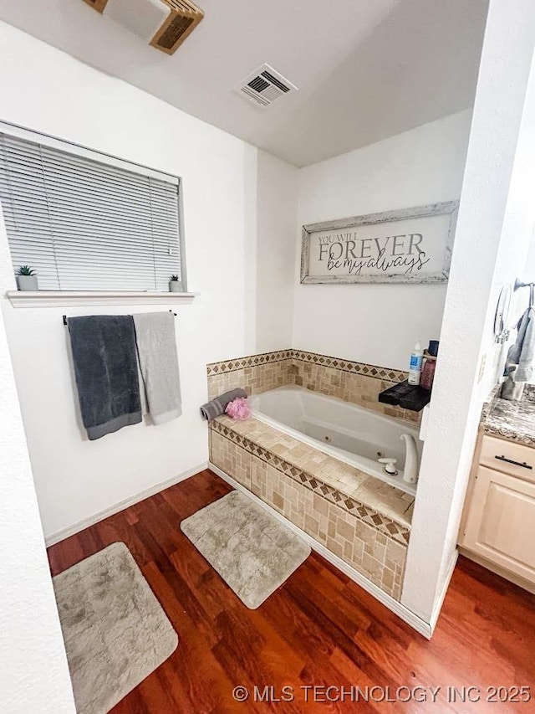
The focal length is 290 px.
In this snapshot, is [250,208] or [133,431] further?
[250,208]

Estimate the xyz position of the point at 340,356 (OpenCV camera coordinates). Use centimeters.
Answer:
(65, -1, 261)

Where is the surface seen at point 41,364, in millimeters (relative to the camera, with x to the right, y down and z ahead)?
(-1199, 40, 1553)

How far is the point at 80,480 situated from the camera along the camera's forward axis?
1781 mm

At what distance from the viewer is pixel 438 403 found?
110 cm

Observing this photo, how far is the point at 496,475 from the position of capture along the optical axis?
1.42 meters

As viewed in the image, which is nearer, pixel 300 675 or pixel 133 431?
pixel 300 675

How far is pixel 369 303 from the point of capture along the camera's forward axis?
7.73ft

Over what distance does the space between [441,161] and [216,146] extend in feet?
4.90

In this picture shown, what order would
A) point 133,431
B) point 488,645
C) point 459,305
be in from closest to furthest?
1. point 459,305
2. point 488,645
3. point 133,431

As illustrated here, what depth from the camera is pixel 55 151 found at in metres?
1.49

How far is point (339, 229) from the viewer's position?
95.6 inches

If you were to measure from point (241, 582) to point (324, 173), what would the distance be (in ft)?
9.57

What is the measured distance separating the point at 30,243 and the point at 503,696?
112 inches

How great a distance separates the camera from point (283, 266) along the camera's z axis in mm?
2705

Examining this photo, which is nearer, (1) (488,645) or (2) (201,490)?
(1) (488,645)

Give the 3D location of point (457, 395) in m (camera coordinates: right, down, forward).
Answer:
(0.69, 0.14, 1.06)

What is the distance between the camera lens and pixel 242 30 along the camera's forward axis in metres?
1.26

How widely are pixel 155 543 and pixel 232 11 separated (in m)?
2.60

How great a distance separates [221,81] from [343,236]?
1312 millimetres

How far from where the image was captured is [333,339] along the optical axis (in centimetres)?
263

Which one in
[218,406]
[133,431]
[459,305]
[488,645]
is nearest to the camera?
[459,305]

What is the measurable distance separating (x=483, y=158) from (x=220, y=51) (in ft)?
4.24
